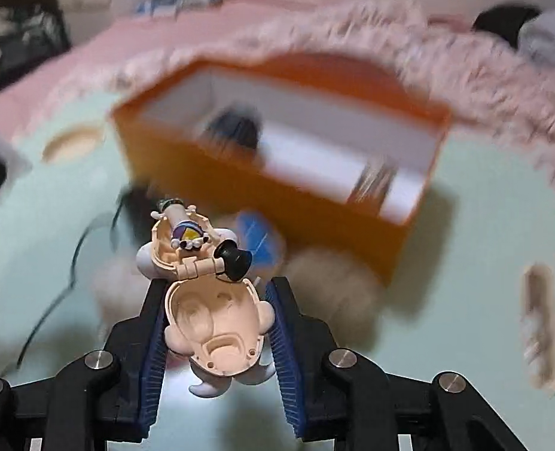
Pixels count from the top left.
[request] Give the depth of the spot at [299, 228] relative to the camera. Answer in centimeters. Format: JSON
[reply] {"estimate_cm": 22.7}
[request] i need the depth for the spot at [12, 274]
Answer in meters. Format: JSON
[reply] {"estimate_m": 0.235}
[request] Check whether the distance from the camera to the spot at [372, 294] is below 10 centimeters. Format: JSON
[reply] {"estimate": false}
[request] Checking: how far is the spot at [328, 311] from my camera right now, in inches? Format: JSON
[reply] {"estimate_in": 7.8}
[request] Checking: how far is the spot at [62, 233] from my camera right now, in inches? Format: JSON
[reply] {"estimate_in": 10.6}
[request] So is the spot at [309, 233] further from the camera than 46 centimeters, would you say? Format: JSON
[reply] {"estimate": false}
